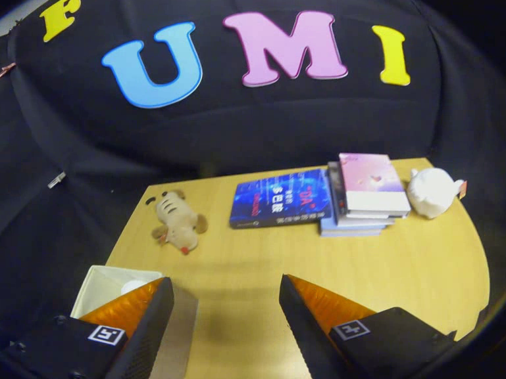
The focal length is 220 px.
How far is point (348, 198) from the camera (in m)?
0.455
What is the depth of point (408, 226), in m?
0.423
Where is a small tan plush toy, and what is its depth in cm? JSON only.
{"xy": [181, 228], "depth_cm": 58.1}
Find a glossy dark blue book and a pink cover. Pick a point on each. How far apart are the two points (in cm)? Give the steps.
Glossy dark blue book: at (283, 199), depth ≈ 56.4 cm
Pink cover: at (368, 173), depth ≈ 50.5 cm
Difference across the image ≈ 25.5 cm
Depth difference = 56.4 − 50.5 = 5.9 cm
Total distance = √(difference across the image² + depth difference²) = √(25.5² + 5.9²) = 26.2 cm
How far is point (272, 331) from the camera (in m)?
0.348
